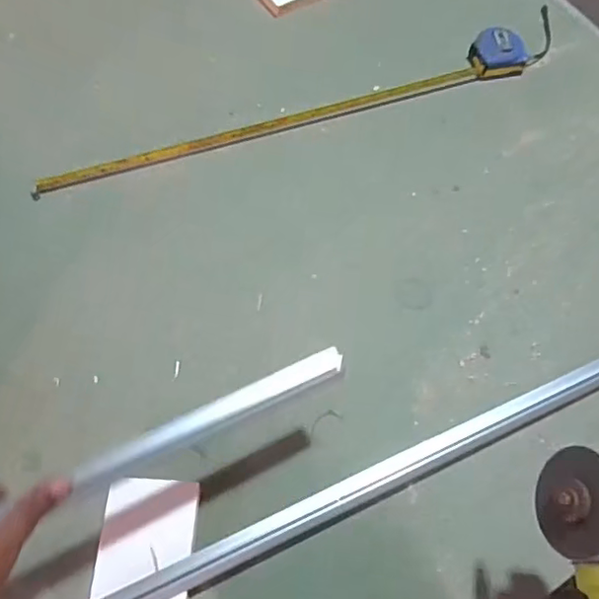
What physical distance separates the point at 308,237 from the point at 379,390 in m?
0.197

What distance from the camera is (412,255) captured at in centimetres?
68.7

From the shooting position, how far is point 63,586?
522mm

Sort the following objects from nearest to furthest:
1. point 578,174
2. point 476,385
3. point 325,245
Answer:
point 476,385 → point 325,245 → point 578,174

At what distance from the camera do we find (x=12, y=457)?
56.3 cm

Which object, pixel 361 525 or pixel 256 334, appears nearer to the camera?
pixel 361 525

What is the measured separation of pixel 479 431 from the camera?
583mm

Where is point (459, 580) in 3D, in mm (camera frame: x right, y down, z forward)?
(143, 252, 527)

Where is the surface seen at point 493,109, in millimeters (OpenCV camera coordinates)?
(259, -254, 805)

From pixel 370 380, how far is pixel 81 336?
306 millimetres

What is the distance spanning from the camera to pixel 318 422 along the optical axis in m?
0.590

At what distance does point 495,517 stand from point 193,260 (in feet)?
1.344

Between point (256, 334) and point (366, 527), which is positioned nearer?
point (366, 527)

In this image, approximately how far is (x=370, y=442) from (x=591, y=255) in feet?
1.161

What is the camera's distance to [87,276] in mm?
649

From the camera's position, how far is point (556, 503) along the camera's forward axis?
1.392ft

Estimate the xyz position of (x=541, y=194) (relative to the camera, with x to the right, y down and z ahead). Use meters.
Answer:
(0.298, -0.129, 0.742)

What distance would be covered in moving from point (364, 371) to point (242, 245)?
0.664 feet

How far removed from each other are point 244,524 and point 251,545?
0.020m

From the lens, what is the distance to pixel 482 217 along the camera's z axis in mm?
719

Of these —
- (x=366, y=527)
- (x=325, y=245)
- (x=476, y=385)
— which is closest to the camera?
(x=366, y=527)

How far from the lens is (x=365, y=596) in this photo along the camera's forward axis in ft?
1.717

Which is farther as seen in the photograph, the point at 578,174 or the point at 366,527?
the point at 578,174
